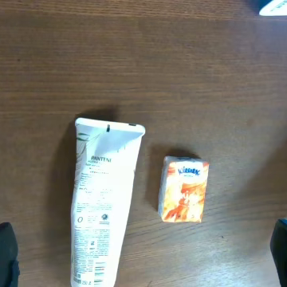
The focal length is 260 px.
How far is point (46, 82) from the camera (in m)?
0.269
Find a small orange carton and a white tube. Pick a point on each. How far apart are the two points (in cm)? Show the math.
Small orange carton: at (183, 189), depth ≈ 30.1 cm
White tube: at (102, 198), depth ≈ 27.2 cm
Gap across the image ≈ 9.0 cm
Depth gap = 30.1 − 27.2 = 2.9 cm
Total distance = √(gap across the image² + depth gap²) = √(9.0² + 2.9²) = 9.5 cm
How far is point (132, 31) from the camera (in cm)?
28.2
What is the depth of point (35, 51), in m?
0.262
